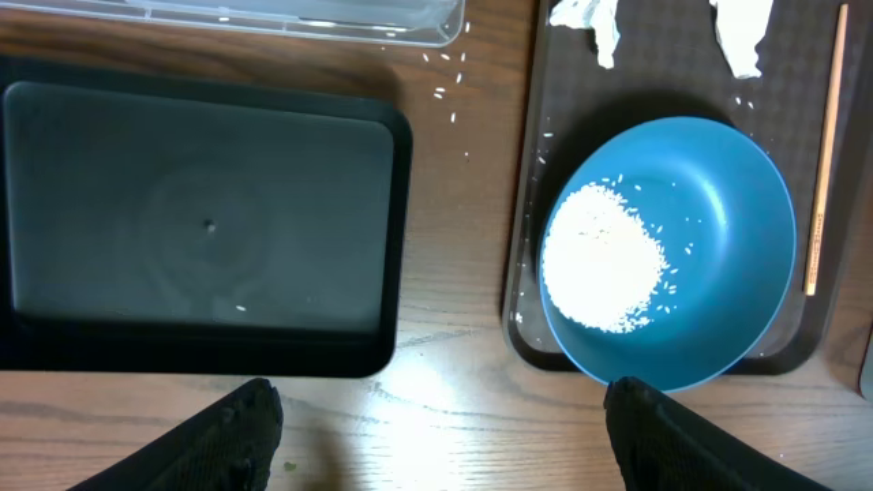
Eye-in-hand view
The distance separating the tissue near (731, 32) from the fingertips is 38.5 cm.
The Euclidean distance from the gripper fingertips to the black tray near (205, 227) is 26.7 cm.
